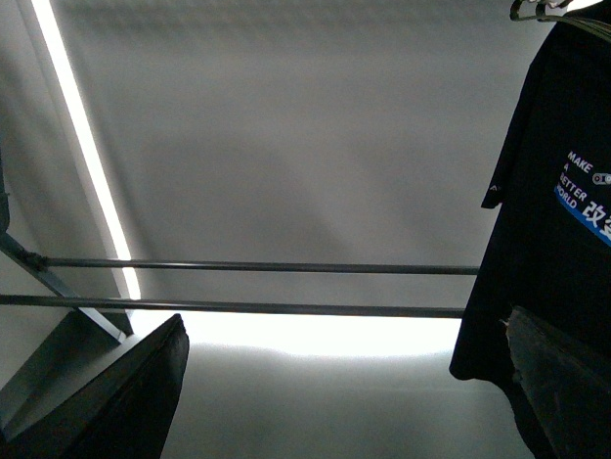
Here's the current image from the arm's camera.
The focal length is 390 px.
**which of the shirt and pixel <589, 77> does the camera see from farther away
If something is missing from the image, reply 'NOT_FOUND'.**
The shirt

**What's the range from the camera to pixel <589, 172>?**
Around 57.6cm

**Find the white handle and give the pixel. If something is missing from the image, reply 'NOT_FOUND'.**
NOT_FOUND

